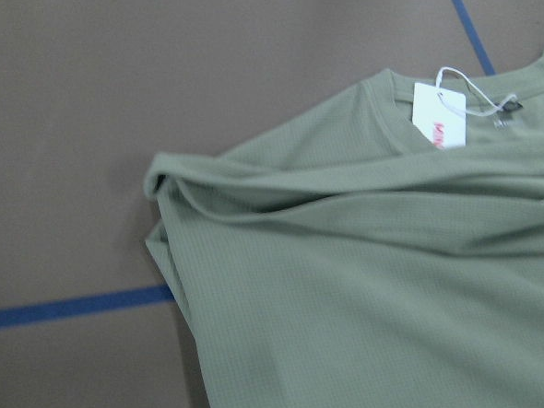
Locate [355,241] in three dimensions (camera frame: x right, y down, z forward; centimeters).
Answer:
(4.9, 2.2, 25.3)

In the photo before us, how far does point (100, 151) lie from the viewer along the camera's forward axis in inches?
9.70

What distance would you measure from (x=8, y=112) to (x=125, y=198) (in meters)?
0.084

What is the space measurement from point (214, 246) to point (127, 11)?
0.565ft

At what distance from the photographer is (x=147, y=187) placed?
24.1cm

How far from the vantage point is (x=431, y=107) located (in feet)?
1.001

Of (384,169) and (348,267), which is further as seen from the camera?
(384,169)

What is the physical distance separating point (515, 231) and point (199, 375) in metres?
0.214

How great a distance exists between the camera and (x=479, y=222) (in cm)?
26.5

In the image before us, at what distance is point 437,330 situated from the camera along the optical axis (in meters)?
0.241

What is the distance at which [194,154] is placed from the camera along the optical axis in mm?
254

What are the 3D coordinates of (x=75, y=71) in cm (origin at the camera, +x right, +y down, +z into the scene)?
(-12.0, -8.1, 26.2)

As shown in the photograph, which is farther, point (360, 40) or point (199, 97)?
point (360, 40)

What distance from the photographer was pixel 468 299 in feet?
0.832

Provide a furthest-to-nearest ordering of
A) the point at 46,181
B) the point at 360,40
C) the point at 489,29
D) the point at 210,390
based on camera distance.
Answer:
the point at 489,29, the point at 360,40, the point at 46,181, the point at 210,390

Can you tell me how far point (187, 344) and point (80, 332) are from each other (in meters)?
0.053

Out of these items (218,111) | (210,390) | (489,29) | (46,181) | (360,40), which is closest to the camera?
(210,390)

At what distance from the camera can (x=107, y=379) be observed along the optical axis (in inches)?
8.13

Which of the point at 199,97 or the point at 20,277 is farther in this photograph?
the point at 199,97

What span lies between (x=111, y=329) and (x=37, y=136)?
11.7cm

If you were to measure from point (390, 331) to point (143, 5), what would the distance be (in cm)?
26.1

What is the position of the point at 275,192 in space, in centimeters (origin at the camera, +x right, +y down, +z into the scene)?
(0.2, -0.7, 25.0)

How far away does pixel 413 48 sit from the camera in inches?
12.77
